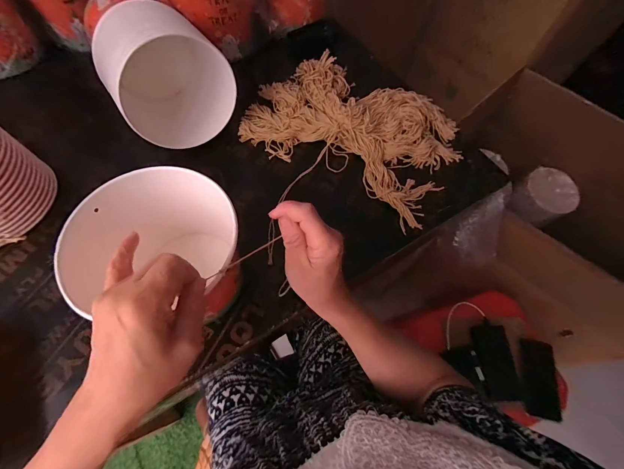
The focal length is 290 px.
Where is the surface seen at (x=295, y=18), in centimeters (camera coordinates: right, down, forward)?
(-3.4, -44.4, 60.5)

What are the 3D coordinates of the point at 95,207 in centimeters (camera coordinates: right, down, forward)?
(-22.5, -2.8, 30.4)

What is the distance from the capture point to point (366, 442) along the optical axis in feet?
0.860

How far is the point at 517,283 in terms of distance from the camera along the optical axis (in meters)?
0.757

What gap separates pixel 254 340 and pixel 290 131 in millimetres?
342

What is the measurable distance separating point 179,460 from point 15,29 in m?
1.160

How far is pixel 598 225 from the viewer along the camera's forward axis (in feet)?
2.783

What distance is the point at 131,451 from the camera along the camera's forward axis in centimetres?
92.9

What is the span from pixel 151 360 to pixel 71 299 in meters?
0.126

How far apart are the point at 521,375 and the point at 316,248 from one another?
65.6cm

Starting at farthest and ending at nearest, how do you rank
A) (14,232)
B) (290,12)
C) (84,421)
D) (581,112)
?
(581,112) > (290,12) > (14,232) > (84,421)

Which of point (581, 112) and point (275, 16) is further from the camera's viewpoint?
point (581, 112)

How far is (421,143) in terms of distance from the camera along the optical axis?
0.497 meters

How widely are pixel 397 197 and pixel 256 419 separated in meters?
0.422

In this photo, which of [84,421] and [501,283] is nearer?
[84,421]

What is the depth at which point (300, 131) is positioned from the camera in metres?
0.506

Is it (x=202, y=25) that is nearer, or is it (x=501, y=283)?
(x=202, y=25)

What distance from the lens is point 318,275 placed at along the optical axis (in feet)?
0.955

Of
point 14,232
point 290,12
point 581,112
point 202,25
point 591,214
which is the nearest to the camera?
point 14,232

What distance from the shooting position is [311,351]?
603mm

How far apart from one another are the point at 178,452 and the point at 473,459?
3.438ft

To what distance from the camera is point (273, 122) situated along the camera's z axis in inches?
20.11

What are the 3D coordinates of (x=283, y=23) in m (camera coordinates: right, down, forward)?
(-0.059, -0.437, 0.608)
